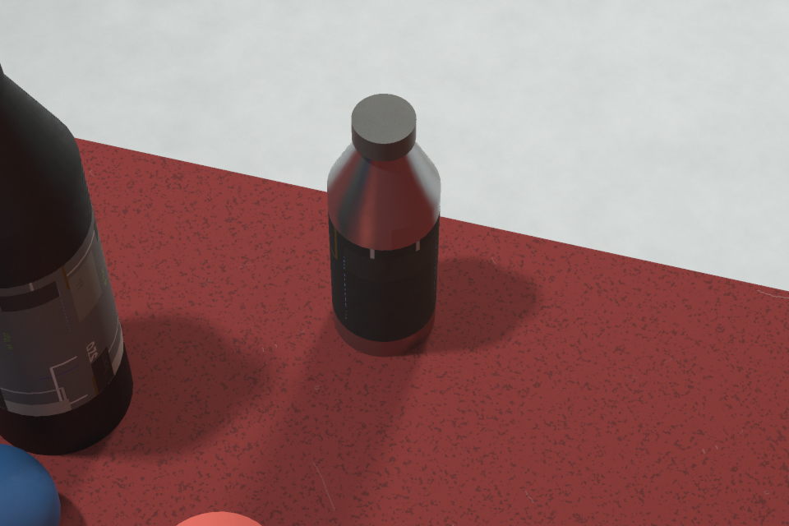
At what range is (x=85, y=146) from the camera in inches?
38.22

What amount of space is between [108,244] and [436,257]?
197 millimetres

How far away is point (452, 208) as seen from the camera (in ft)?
5.945

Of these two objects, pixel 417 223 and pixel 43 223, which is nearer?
pixel 43 223

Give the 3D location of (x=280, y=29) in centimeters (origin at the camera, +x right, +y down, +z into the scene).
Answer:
(-13.2, -27.1, 196.1)

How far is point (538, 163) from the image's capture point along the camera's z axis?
6.062ft

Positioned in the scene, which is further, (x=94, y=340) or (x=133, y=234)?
(x=133, y=234)

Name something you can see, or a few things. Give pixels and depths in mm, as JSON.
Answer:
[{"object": "bottle", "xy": [384, 231], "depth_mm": 798}]

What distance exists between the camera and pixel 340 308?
872 millimetres

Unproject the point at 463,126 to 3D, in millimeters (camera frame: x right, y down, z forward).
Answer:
(76, -152, 1878)

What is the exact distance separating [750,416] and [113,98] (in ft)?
3.858

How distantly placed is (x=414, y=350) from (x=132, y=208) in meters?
0.183

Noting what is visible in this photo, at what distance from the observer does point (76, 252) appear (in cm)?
74.4

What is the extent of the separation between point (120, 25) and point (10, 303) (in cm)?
126.7

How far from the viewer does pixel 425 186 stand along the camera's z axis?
79.8cm

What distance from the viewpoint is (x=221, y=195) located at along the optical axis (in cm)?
95.1

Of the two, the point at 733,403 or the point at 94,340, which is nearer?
the point at 94,340

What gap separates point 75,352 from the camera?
2.593ft
